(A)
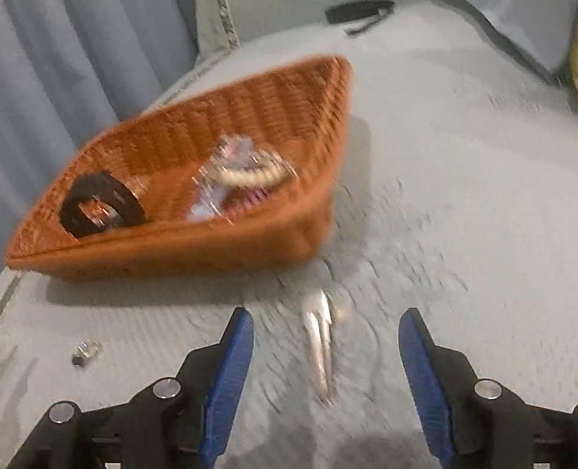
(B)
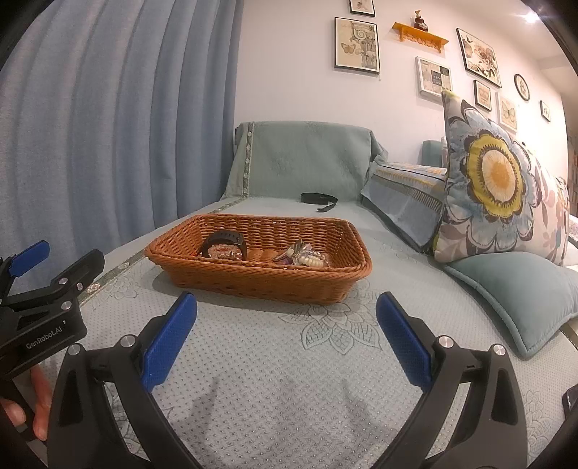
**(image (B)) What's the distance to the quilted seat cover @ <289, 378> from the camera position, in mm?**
160

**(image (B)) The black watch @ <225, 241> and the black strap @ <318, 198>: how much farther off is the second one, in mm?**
804

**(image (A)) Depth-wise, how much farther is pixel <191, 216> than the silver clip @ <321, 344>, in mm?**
67

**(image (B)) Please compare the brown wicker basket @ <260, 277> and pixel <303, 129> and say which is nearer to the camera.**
brown wicker basket @ <260, 277>

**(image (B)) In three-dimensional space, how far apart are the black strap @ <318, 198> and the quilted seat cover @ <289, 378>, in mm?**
968

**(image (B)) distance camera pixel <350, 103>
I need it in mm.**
1198

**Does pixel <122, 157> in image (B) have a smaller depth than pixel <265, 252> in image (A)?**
Nope.

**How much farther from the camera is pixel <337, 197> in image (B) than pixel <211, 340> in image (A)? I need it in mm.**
960

